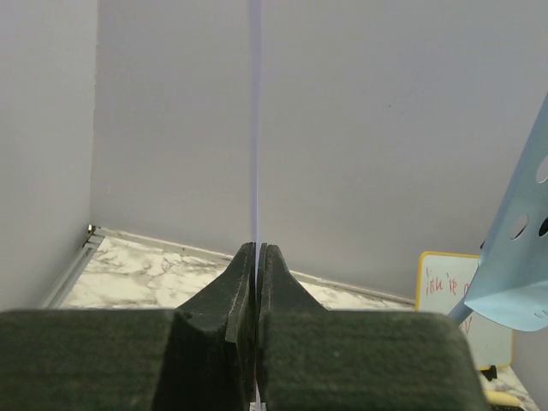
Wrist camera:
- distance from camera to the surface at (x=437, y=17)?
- 23.3in
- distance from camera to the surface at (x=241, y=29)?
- 23.8in
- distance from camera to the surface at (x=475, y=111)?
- 27.2in
